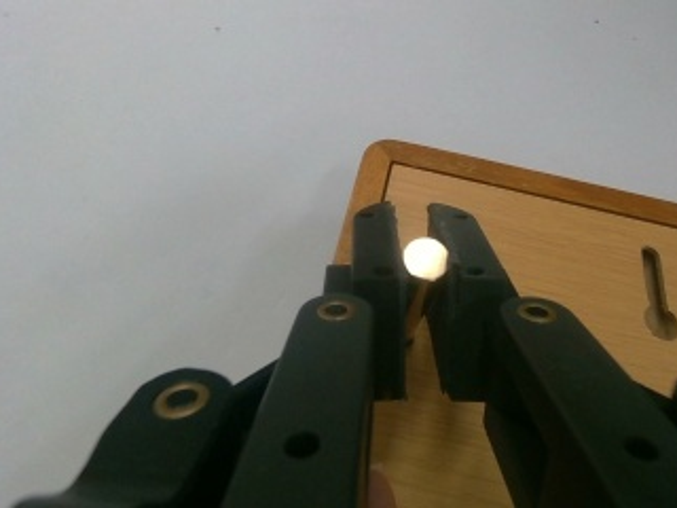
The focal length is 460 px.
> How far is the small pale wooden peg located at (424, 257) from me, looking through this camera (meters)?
Roughly 0.095m.
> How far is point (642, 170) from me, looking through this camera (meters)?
Roughly 0.192m.
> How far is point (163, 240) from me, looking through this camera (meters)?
Roughly 0.174m.
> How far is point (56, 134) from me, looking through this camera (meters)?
Roughly 0.200m.
